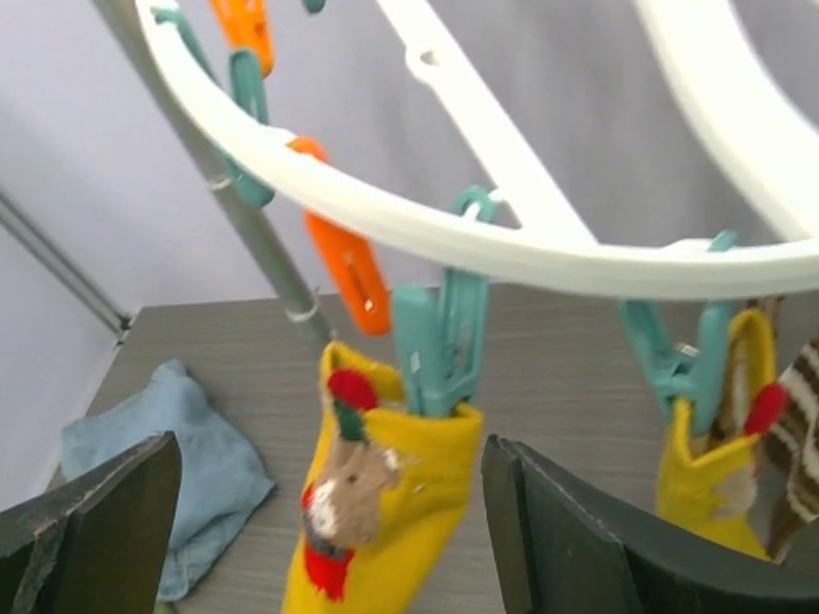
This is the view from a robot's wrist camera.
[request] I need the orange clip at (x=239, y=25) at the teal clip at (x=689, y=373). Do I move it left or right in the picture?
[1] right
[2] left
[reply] 1
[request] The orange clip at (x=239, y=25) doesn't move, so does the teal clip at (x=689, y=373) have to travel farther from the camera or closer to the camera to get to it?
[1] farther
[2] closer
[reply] 1
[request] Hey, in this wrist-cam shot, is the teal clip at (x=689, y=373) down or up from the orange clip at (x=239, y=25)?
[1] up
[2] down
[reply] 2
